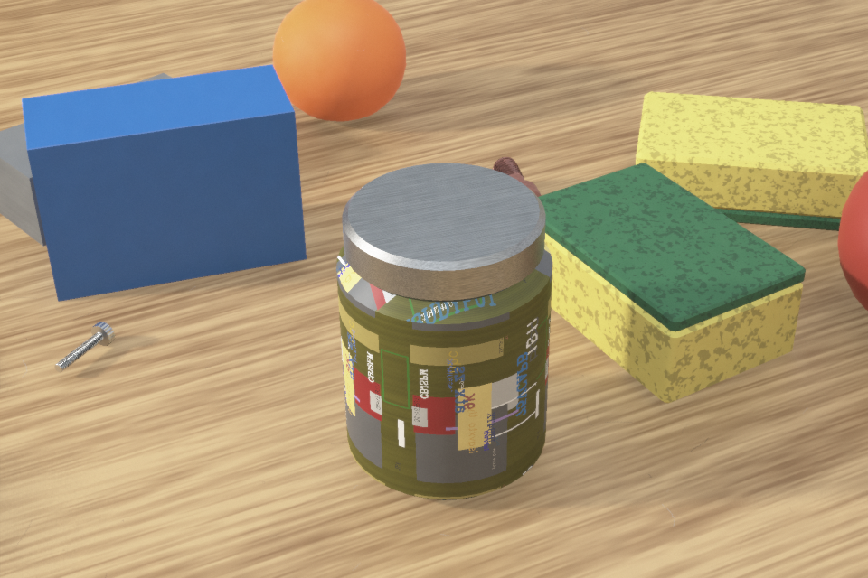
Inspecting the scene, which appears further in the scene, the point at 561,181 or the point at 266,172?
the point at 561,181

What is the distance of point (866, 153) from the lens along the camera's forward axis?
1.998ft

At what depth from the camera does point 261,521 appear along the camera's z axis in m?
0.466

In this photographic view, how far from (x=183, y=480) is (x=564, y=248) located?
17.4cm

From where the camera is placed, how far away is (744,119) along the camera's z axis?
63.7cm

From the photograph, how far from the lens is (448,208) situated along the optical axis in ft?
1.452

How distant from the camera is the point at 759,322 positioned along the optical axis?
1.696ft

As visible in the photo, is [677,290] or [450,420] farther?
[677,290]

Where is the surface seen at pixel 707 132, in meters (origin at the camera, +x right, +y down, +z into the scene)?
(0.125, -0.072, 0.627)

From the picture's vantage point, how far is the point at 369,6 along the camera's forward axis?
2.241ft

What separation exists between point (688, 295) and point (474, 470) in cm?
10.9

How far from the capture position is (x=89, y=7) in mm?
841

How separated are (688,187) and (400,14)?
27.6cm

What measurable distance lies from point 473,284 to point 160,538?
0.140 metres

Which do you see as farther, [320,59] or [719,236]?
[320,59]

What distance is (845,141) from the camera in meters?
0.618

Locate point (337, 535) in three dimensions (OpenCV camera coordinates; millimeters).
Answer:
(-32, 83, 460)
